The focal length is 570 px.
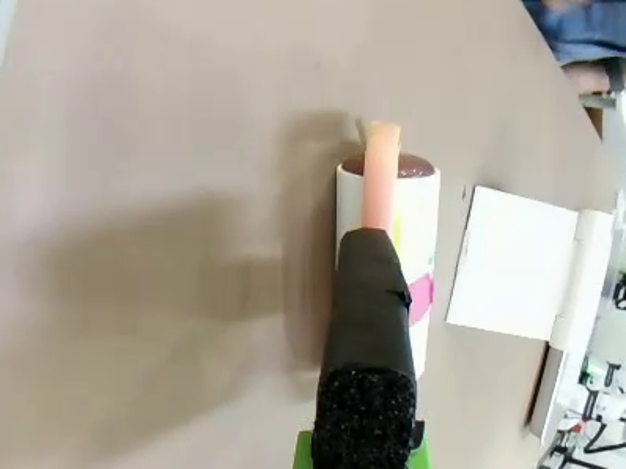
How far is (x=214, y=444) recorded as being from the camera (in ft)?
0.745

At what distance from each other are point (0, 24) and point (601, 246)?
1.309 feet

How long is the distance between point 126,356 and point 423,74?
224mm

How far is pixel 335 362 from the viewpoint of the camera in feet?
0.364

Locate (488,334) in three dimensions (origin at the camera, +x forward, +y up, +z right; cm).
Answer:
(50.7, -9.1, 16.3)

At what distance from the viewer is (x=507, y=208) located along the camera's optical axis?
1.315ft

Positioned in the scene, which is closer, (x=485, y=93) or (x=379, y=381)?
(x=379, y=381)

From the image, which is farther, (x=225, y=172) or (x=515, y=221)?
(x=515, y=221)

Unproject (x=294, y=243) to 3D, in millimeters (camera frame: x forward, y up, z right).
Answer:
(246, -4, -8)

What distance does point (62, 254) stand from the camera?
0.514 feet

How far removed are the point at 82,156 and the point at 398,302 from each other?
9.9cm

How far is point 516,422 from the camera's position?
0.715m

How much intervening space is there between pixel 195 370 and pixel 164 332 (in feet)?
0.080

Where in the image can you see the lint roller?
(395, 222)

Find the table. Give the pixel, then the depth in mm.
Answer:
[156,129], 177 mm

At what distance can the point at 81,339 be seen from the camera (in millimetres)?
166

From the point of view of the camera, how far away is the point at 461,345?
449 mm

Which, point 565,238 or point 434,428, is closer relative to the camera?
point 565,238

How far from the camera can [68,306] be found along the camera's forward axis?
0.528 feet
